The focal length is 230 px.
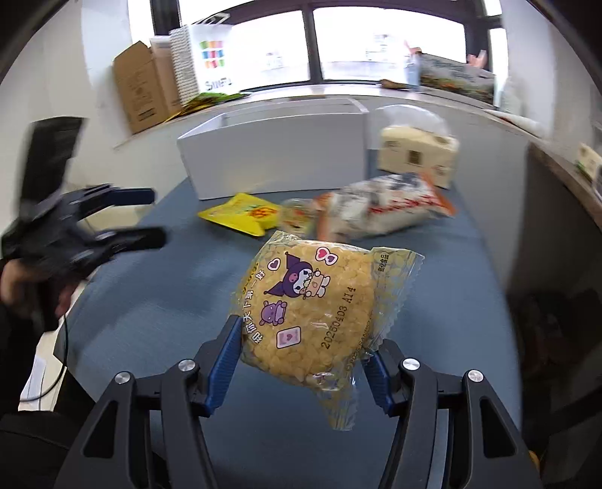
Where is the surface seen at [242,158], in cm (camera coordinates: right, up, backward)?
(-8.1, 15.3, -31.7)

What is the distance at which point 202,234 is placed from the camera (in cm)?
30.4

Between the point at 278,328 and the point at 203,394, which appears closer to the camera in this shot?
the point at 203,394

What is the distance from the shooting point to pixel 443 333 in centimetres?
16.5

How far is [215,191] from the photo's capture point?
14.31 inches

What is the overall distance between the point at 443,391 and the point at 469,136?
0.552 m

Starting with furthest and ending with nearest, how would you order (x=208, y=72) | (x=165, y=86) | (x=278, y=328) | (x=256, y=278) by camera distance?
(x=208, y=72) → (x=165, y=86) → (x=256, y=278) → (x=278, y=328)

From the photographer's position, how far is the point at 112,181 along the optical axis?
761 millimetres

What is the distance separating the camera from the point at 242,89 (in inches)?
35.12

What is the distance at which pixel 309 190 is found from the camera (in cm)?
35.0

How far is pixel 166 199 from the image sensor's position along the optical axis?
418 millimetres

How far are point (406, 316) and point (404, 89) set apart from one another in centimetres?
75.2

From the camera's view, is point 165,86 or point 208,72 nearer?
point 165,86

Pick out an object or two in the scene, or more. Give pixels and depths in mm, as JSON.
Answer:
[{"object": "round puffed-snack pack", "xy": [309, 308], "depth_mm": 102}, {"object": "blue table", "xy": [158, 293], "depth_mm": 237}]

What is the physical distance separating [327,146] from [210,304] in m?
0.253

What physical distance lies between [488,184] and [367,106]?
36.0cm

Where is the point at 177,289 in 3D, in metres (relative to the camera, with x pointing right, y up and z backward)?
(-0.136, -0.033, -0.238)

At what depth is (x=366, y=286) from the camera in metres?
0.094
